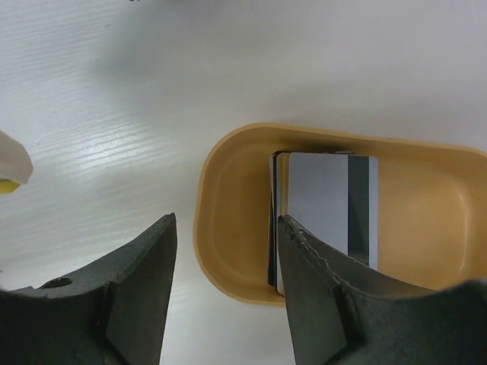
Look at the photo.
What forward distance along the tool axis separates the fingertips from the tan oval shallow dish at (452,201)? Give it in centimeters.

5.0 centimeters

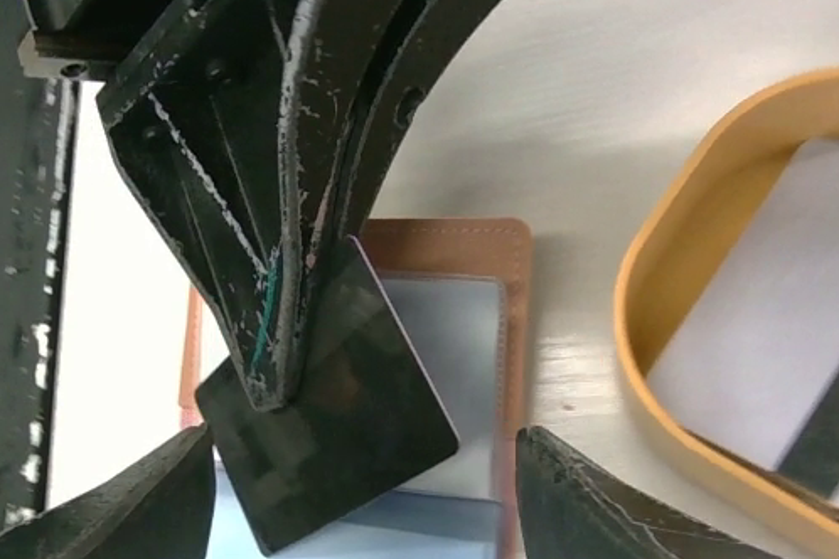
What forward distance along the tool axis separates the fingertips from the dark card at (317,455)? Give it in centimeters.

1.3 centimeters

